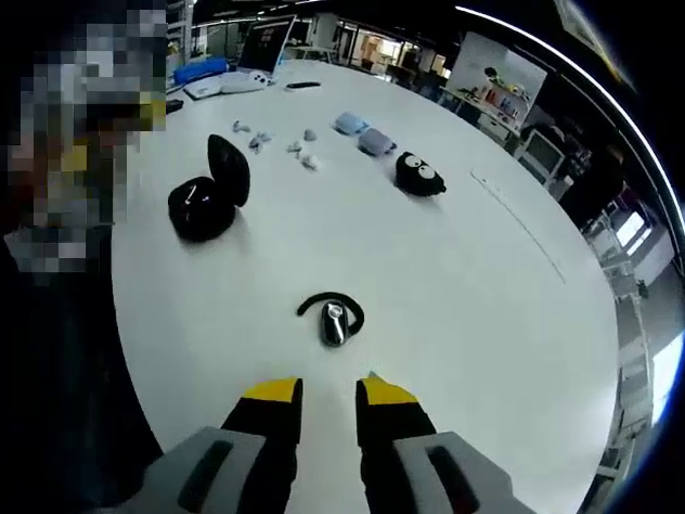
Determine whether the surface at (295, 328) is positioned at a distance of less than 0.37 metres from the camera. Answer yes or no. yes
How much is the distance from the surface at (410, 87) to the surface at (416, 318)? 5.473 metres
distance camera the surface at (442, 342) 0.173 metres
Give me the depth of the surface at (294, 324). 0.159 metres
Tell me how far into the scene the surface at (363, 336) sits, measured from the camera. 0.164 metres
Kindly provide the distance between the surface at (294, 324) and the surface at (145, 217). 0.210 metres
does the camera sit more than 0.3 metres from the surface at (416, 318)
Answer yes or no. no
